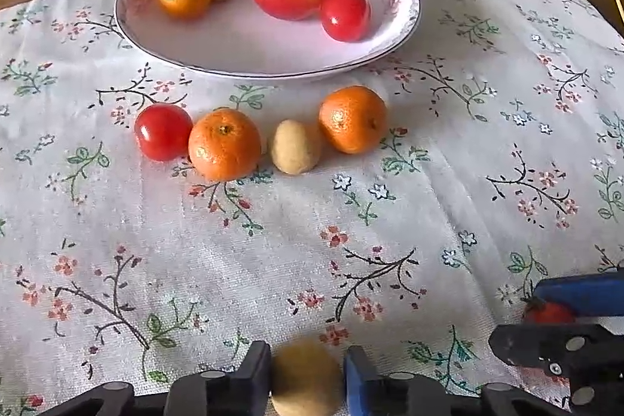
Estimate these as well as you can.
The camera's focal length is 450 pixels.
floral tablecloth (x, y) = (72, 269)
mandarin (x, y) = (224, 144)
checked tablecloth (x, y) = not in this picture
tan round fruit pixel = (304, 381)
